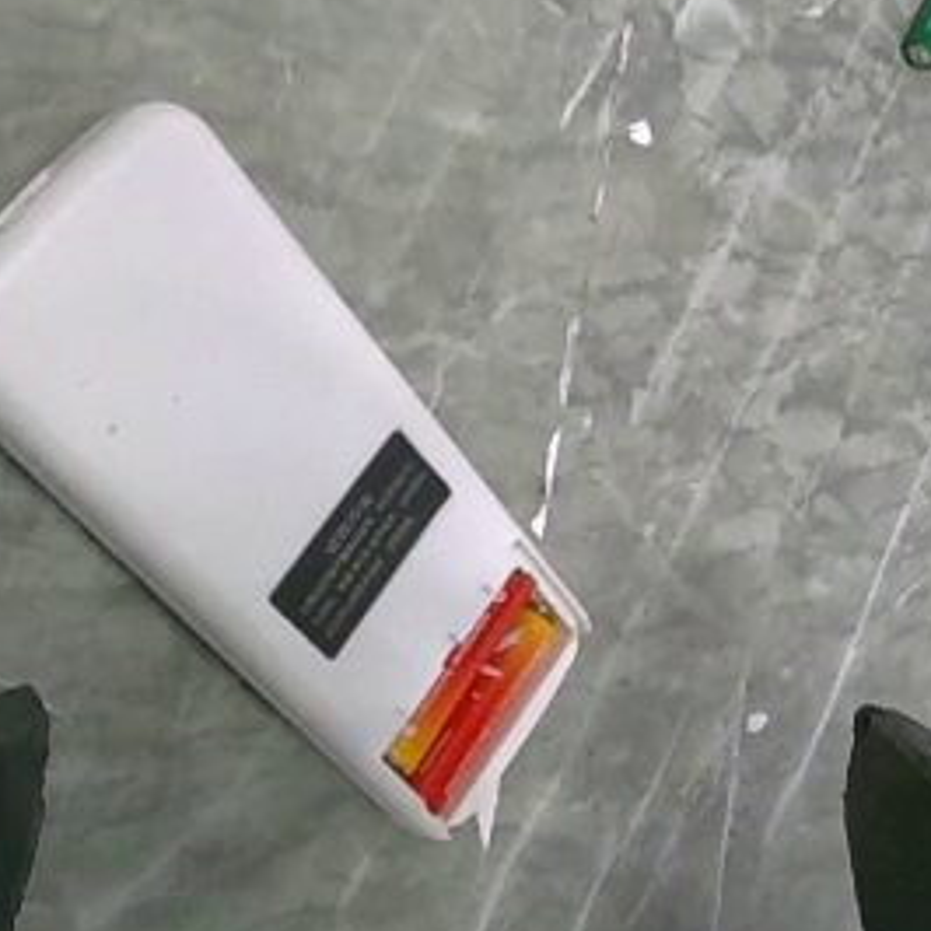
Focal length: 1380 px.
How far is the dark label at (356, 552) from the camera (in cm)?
23.3
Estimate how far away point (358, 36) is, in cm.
23.7
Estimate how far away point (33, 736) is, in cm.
14.9
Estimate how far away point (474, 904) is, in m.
0.280
